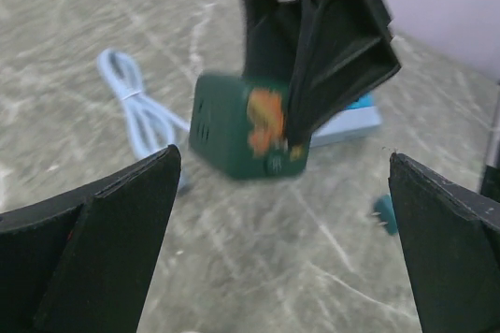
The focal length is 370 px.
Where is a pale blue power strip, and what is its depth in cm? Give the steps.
Position in the image: (360, 118)
Endpoints: (318, 146), (377, 108)
Size in the image = √((377 - 318)² + (146 - 108)²) = 70 px
True size ≈ 9.3 cm
Depth = focal length · true size / size in the image = 370 · 9.3 / 70 = 49.2 cm
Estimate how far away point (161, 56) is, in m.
0.512
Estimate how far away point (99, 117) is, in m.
0.420
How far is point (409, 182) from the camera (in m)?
0.122
